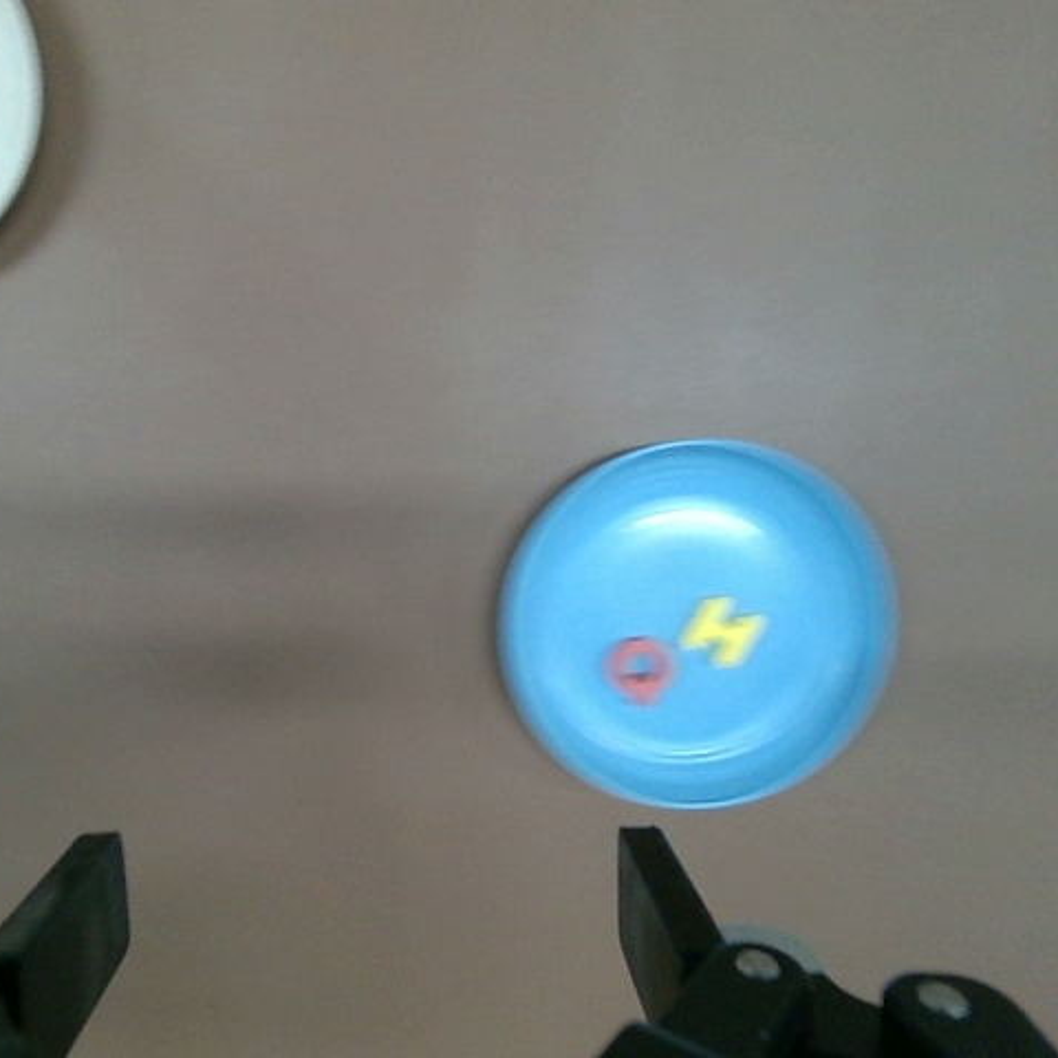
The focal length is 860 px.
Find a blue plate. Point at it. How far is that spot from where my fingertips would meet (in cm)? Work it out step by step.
Where the fingertips would meet: at (374, 843), depth ≈ 16.4 cm
Blue plate: at (697, 607), depth ≈ 46.0 cm
Ahead = object depth − fingertip depth = 46.0 − 16.4 = 29.6 cm
Right of the fingertips ≈ 15.5 cm
Down from the fingertips ≈ -1.9 cm
Distance = √(ahead² + right² + down²) = √(29.6² + 15.5² + (-1.9)²) = 33.5 cm
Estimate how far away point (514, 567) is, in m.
0.470
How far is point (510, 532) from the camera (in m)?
0.469
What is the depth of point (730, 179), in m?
0.444
